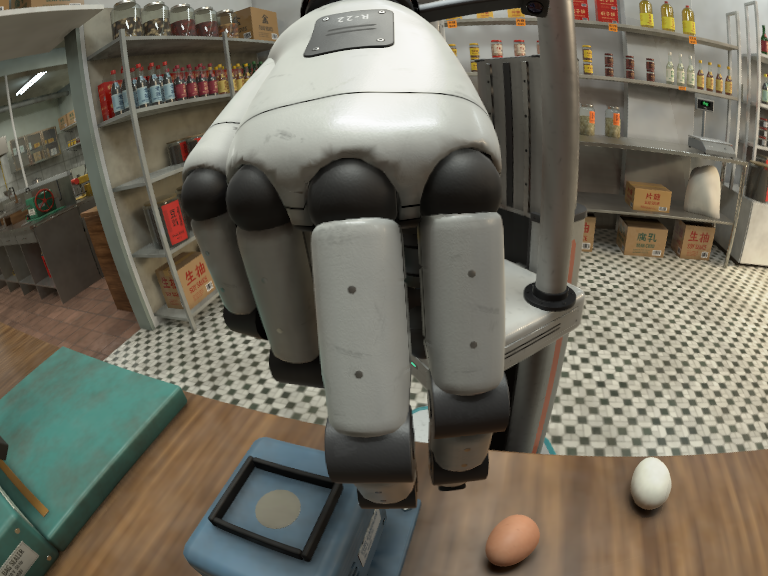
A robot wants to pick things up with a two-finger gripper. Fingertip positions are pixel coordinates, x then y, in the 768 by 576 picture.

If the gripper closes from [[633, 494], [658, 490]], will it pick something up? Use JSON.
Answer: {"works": false, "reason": "too_narrow"}

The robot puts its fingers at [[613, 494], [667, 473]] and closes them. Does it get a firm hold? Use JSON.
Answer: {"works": true}

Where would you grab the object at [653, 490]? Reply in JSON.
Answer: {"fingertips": [[612, 501], [672, 475]]}

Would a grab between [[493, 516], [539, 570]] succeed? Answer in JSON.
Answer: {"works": true}

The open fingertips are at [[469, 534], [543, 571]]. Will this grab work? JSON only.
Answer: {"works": false, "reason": "blocked"}

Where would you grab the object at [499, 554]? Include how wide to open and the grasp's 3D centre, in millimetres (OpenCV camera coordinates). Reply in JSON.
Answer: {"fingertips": [[485, 521], [540, 568]], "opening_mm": 73, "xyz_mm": [118, 235, 291]}

